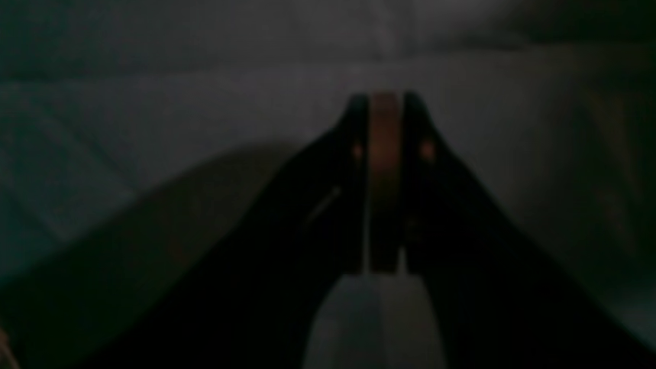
Operator: From where this photo was taken, how far away is the surface at (x=224, y=166)? (in cm) A rough figure will do.
Robot: 15
Operator: Is the camera more than 20 cm away from the surface at (x=228, y=32)? Reply YES or NO.
Robot: NO
Operator: camera to the surface at (x=352, y=77) longer than camera to the surface at (x=98, y=129)? Reply YES or NO.
Robot: NO
Operator: What distance separates the surface at (x=351, y=291) from the camera? (in cm) A rough figure will do.
Robot: 15
Operator: Taking depth into account, what's the distance between the surface at (x=101, y=27) and the surface at (x=228, y=32)? (in cm) A rough figure will do.
Robot: 4
Operator: Depth estimate for the surface at (x=149, y=78), please. (in cm) A rough figure will do.
Robot: 15
